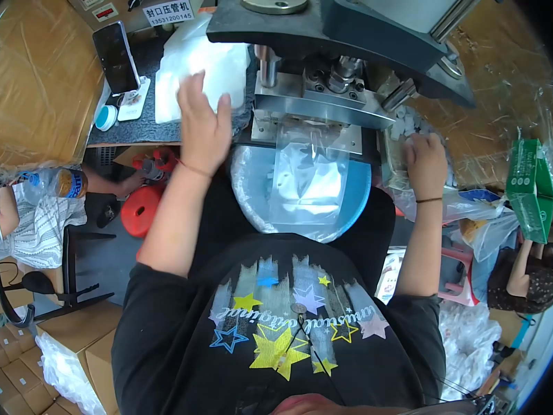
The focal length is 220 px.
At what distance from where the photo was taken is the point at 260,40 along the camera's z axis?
4.61 inches

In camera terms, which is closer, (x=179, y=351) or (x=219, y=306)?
(x=179, y=351)

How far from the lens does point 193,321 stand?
242 mm

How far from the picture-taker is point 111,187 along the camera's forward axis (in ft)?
2.889

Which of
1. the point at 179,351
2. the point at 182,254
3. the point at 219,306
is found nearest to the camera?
the point at 179,351

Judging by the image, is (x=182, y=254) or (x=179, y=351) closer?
(x=179, y=351)

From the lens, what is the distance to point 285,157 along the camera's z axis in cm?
33.9

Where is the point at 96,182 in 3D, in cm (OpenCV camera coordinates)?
(-92.9, -13.1, 81.9)

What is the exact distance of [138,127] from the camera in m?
0.363

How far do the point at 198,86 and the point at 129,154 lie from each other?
783 millimetres

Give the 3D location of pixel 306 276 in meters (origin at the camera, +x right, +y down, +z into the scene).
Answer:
(0.055, 0.123, 0.370)

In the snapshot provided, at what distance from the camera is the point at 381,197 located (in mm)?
587

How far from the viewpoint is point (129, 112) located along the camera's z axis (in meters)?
0.352

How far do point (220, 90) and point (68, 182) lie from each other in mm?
559

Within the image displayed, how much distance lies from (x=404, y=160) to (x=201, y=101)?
395 millimetres

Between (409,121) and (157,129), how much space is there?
54.1 cm

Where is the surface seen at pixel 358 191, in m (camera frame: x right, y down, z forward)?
(0.228, -0.045, 0.562)

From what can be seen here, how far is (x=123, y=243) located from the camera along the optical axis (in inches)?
39.38

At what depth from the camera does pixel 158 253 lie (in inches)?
12.12

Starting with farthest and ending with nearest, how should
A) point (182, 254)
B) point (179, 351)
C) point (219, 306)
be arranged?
point (182, 254) > point (219, 306) > point (179, 351)

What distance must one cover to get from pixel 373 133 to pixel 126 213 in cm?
107.6

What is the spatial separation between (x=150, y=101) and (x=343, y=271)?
1.791 feet
